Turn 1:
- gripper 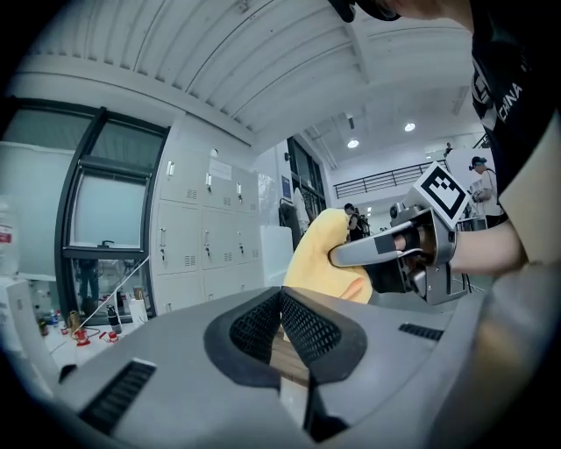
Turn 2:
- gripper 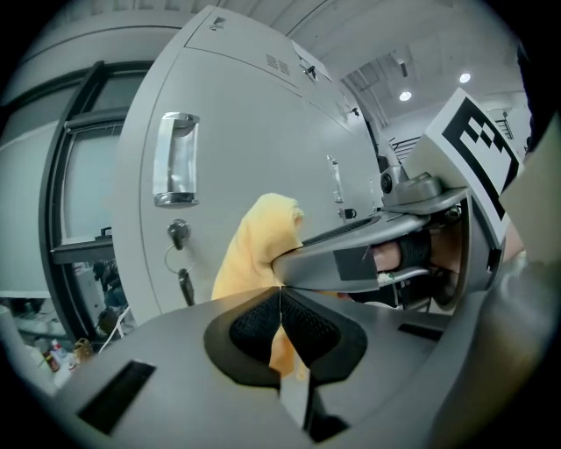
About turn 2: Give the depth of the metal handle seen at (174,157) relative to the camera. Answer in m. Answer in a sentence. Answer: The estimated depth of the metal handle seen at (174,157) from the camera is 0.11 metres.
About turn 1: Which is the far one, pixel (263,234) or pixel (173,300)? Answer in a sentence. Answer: Comparing how far pixel (263,234) and pixel (173,300) are from the camera, the farther is pixel (263,234).
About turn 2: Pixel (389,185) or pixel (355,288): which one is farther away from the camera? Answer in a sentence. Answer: Of pixel (389,185) and pixel (355,288), the one sitting further away is pixel (389,185).
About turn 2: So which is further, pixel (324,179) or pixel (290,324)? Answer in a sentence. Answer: Between pixel (324,179) and pixel (290,324), the object deeper in the scene is pixel (324,179).
